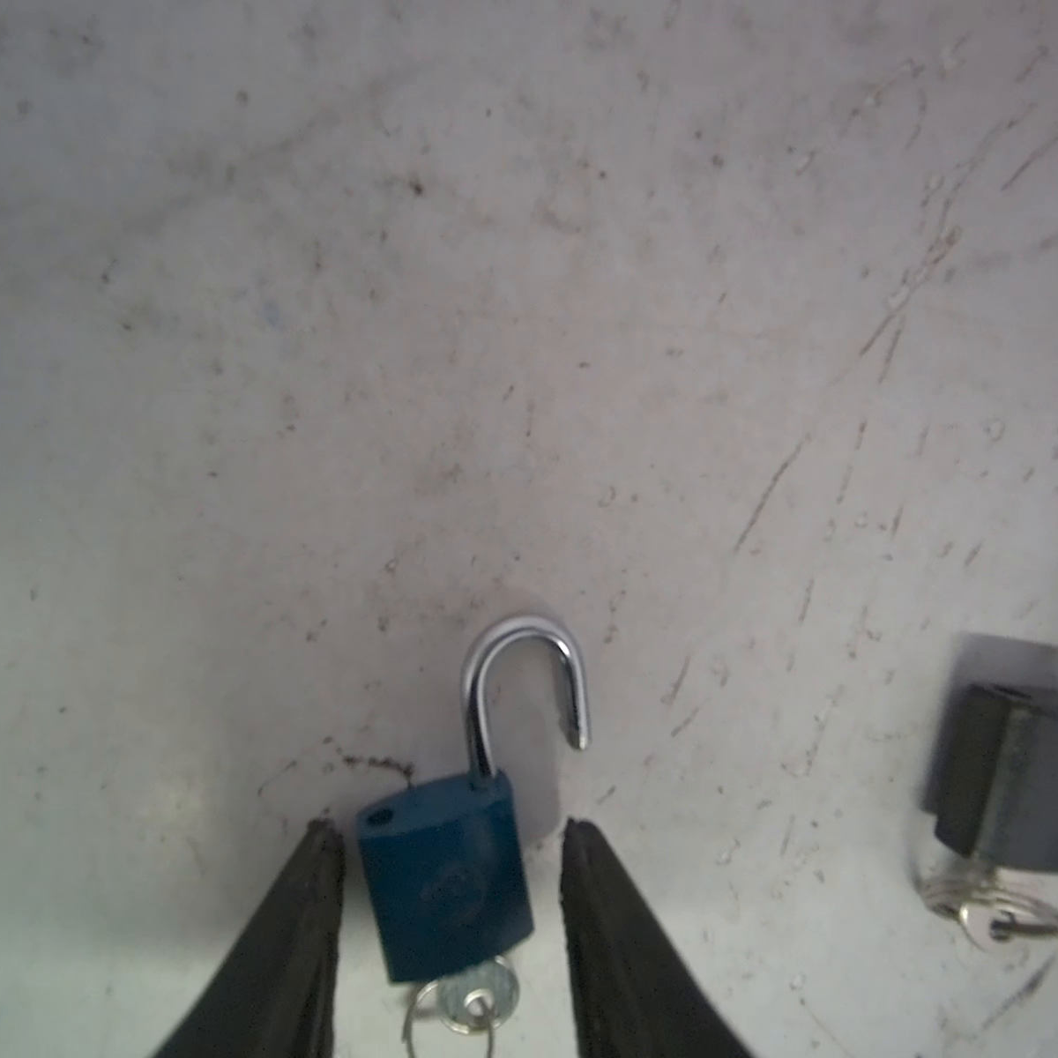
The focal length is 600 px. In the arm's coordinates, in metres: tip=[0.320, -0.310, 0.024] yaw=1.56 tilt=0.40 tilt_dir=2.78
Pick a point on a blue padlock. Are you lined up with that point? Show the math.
Blue padlock: pixel (443, 880)
Spot straight below the gripper: (453, 865)
Gap right in the picture ~ -0.002 m
Gap up in the picture ~ 0.000 m
Picture right, in the arm's axes = (cos(yaw), sin(yaw)) = (cos(1.56), sin(1.56)) = (0.011, 1.000)
Picture up, in the arm's axes = (-sin(yaw), cos(yaw)) = (-1.000, 0.011)
Move = gap right * picture right + gap up * picture up = -0.002 * (0.011, 1.000) + 0.000 * (-1.000, 0.011) = (0.000, -0.002) m
New position = tip + move = (0.320, -0.310) + (0.000, -0.002) = (0.320, -0.312) m
Distance to move = sqrt(0.000**2 + (-0.002)**2) = 0.002 m
Lined up (within 0.02 m)? 0.002 < 0.02, so yes
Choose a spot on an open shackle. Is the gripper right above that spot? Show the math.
Open shackle: pixel (529, 678)
Spot straight below the gripper: (453, 865)
Gap right in the picture ~ 0.014 m
Gap up in the picture ~ 0.026 m
Picture right, in the arm's axes = (cos(yaw), sin(yaw)) = (cos(1.56), sin(1.56)) = (0.011, 1.000)
Picture up, in the arm's axes = (-sin(yaw), cos(yaw)) = (-1.000, 0.011)
Move = gap right * picture right + gap up * picture up = 0.014 * (0.011, 1.000) + 0.026 * (-1.000, 0.011) = (-0.026, 0.014) m
New position = tip + move = (0.320, -0.310) + (-0.026, 0.014) = (0.294, -0.296) m
Distance to move = sqrt((-0.026)**2 + 0.014**2) = 0.030 m
Lined up (within 0.02 m)? 0.030 >= 0.02, so no
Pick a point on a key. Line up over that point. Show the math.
Key: pixel (479, 999)
Spot straight below the gripper: (453, 865)
Gap right in the picture ~ 0.005 m
Gap up in the picture ~ -0.029 m
Picture right, in the arm's axes = (cos(yaw), sin(yaw)) = (cos(1.56), sin(1.56)) = (0.011, 1.000)
Picture up, in the arm's axes = (-sin(yaw), cos(yaw)) = (-1.000, 0.011)
Move = gap right * picture right + gap up * picture up = 0.005 * (0.011, 1.000) + (-0.029) * (-1.000, 0.011) = (0.029, 0.005) m
New position = tip + move = (0.320, -0.310) + (0.029, 0.005) = (0.349, -0.305) m
Distance to move = sqrt(0.029**2 + 0.005**2) = 0.029 m
Lined up before moving (within 0.02 m)? 0.029 >= 0.02, so no
